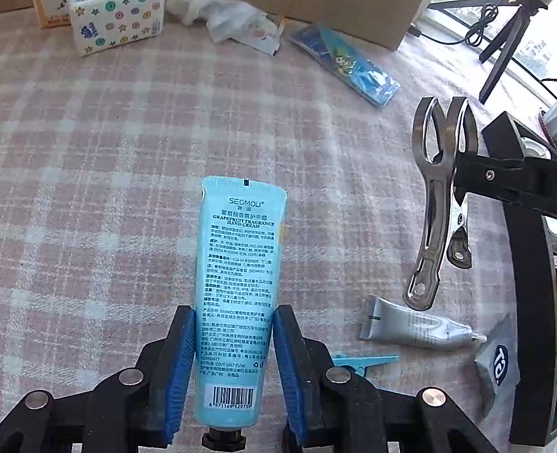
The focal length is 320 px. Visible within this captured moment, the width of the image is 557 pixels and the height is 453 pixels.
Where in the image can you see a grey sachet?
(499, 368)

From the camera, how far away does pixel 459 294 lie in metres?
0.225

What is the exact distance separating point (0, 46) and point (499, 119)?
20.59 inches

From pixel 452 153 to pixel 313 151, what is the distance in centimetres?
11.1

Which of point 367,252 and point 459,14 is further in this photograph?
point 459,14

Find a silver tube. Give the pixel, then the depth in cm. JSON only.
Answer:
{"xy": [418, 329], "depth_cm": 19.4}

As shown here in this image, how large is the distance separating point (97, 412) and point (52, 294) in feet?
0.383

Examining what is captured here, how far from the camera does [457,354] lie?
0.207 m

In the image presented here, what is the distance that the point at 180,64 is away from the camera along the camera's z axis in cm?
21.7

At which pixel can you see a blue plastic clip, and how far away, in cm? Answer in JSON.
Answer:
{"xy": [366, 360], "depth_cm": 17.0}

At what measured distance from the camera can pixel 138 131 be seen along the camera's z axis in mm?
187

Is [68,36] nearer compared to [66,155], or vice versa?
[66,155]

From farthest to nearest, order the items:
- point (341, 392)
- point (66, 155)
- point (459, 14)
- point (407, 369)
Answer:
point (459, 14) > point (407, 369) > point (66, 155) > point (341, 392)

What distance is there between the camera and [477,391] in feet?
0.665

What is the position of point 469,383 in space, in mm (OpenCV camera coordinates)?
(158, 124, 202)

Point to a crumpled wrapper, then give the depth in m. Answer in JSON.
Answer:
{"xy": [225, 14], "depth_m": 0.222}

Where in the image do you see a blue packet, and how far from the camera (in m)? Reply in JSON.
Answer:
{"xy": [348, 64], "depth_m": 0.266}

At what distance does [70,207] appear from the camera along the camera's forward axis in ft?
0.516

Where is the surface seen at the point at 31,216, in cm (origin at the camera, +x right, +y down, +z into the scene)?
(-14.4, -0.6, 14.7)

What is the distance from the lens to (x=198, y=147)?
7.72 inches

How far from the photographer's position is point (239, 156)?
203 millimetres

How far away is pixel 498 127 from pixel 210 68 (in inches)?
12.46

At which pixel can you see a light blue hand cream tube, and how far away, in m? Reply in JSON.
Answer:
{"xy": [241, 274], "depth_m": 0.111}
